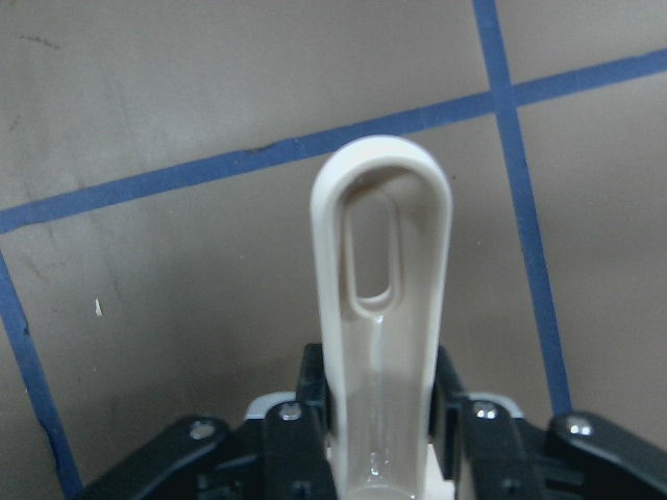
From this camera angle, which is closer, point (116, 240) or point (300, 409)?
point (300, 409)

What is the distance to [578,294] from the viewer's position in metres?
0.229

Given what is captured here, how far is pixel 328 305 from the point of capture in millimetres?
133

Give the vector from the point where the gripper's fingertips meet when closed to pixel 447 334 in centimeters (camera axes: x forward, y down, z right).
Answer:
(6.9, 0.2, 3.8)

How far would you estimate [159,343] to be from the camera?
0.223m

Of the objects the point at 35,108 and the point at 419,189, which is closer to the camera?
the point at 419,189

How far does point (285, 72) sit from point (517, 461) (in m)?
0.179

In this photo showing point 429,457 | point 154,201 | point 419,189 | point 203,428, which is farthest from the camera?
point 154,201

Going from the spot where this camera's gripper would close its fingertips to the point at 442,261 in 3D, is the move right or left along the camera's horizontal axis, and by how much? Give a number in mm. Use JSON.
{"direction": "right", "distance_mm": 18}

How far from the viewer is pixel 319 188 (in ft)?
0.403

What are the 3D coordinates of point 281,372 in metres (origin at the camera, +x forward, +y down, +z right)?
(0.227, 0.058, -0.028)

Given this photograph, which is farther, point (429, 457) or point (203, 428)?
point (429, 457)

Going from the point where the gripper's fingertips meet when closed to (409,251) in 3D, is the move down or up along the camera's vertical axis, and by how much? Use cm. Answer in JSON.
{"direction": "up", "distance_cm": 3.8}

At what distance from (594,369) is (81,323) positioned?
0.790ft

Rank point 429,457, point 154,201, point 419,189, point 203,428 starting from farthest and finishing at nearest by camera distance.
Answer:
point 154,201 > point 429,457 > point 419,189 > point 203,428

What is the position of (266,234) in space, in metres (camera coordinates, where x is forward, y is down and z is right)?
(0.219, -0.006, -0.034)

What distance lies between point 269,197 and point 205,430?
0.130 meters

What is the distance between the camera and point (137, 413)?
22.7 cm

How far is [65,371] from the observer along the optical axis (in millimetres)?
223

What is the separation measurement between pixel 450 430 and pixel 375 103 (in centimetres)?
14.4

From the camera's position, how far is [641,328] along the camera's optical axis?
232mm

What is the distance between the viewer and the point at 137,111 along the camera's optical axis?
0.689 ft

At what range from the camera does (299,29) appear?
209mm

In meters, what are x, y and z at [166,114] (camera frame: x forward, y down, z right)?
(0.211, -0.058, -0.076)

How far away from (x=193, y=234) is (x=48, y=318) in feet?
0.250

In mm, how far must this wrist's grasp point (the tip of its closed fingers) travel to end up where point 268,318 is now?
79
